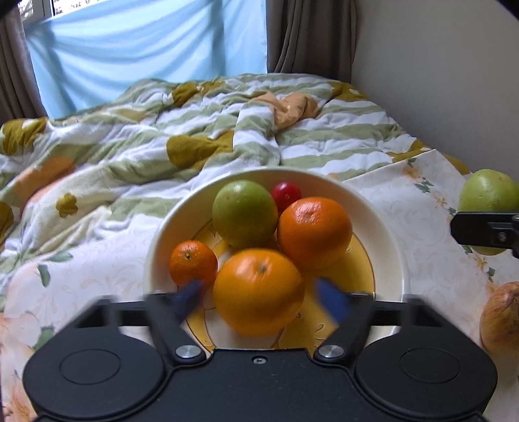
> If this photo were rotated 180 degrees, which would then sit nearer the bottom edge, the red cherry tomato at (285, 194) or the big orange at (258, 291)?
The red cherry tomato.
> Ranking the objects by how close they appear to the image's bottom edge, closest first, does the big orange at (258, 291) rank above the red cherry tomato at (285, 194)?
Yes.
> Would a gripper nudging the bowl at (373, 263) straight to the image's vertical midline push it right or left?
Left.
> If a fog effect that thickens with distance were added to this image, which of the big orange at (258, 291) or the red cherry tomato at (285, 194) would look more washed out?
The red cherry tomato.
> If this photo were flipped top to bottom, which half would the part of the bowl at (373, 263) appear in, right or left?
Right.
